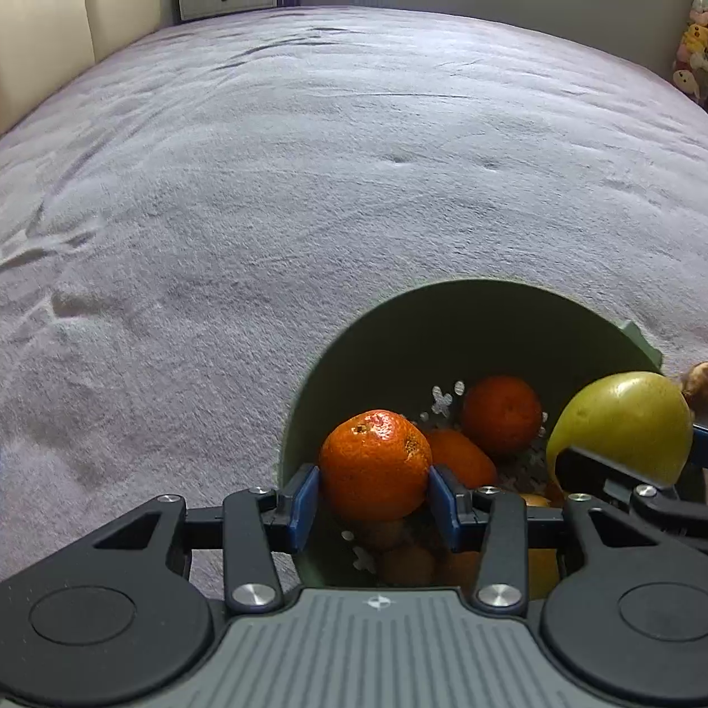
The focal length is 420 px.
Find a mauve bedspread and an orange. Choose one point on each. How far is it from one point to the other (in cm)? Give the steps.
Mauve bedspread: pixel (144, 269), depth ≈ 30.4 cm
Orange: pixel (374, 459), depth ≈ 14.3 cm
Difference across the image ≈ 22.8 cm
Depth difference = 30.4 − 14.3 = 16.1 cm
Total distance = √(difference across the image² + depth difference²) = √(22.8² + 16.1²) = 27.9 cm
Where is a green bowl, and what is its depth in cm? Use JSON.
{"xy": [467, 330], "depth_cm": 22.3}
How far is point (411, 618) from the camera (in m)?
0.057
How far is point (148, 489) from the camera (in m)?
0.214
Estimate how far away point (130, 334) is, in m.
0.271
